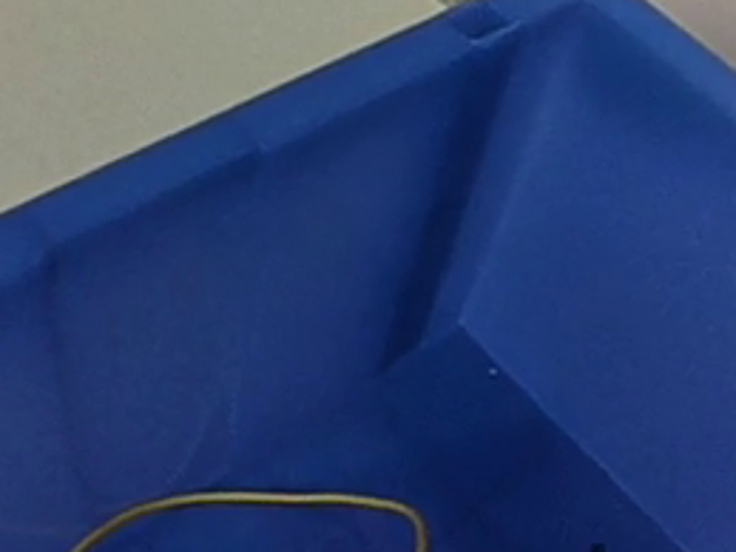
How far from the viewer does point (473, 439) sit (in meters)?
0.24

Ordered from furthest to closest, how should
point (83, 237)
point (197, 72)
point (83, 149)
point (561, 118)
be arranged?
point (197, 72)
point (83, 149)
point (561, 118)
point (83, 237)

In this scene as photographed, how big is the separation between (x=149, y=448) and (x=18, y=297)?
0.220 feet

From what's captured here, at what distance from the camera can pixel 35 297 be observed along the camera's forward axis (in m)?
0.13

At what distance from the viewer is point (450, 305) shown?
24.8cm

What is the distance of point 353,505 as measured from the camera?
0.23m

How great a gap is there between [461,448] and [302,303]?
7.4cm

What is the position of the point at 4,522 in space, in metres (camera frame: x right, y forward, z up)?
(-0.066, 0.169, -0.047)

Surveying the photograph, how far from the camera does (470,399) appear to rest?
250 mm

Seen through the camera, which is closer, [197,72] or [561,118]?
[561,118]

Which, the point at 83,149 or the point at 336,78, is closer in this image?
the point at 336,78

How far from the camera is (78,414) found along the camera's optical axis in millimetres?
161

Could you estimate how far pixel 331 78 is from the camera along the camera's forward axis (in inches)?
6.11

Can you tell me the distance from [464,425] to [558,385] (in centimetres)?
2.6

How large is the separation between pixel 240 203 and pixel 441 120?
1.79 inches

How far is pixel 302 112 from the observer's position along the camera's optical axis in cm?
15.0

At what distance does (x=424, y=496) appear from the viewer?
0.764 feet

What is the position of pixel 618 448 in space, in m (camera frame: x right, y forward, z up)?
(0.062, 0.236, -0.043)

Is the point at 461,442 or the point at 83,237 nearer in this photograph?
the point at 83,237

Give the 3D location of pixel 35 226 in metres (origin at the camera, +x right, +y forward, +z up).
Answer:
(-0.045, 0.128, 0.006)

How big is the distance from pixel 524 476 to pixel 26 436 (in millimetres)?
130

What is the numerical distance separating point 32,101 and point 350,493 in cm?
15.5

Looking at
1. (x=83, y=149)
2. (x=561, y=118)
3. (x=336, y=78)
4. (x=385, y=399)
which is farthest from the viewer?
(x=83, y=149)
